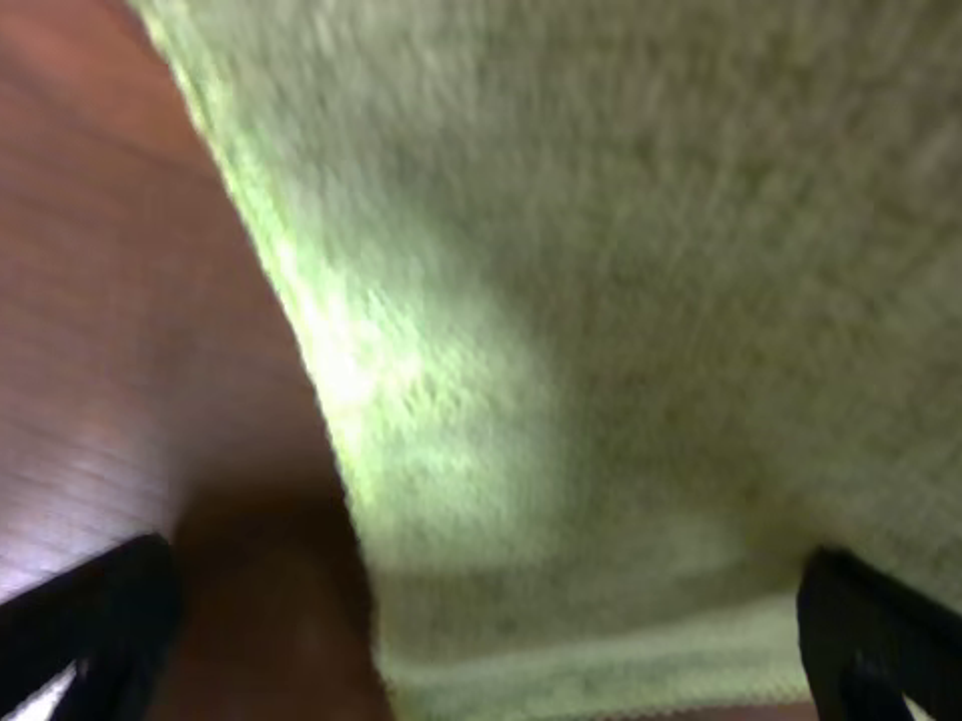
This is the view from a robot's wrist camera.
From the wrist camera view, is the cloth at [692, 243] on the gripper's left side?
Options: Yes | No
No
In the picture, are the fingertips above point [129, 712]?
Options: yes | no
yes
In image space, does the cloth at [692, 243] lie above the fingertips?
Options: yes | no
yes
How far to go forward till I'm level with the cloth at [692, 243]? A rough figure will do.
2 centimeters
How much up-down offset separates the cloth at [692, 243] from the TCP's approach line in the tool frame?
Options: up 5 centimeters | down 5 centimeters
up 5 centimeters
